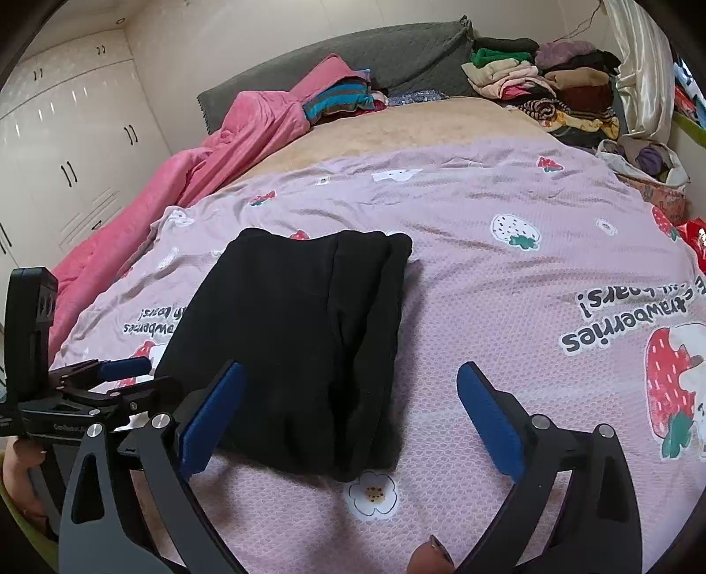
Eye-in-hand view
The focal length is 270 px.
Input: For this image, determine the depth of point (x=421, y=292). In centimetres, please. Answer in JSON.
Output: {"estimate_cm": 24.3}
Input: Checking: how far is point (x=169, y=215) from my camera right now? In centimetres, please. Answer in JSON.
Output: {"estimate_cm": 65.3}
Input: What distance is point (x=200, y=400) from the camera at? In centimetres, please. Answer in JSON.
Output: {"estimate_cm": 7.8}
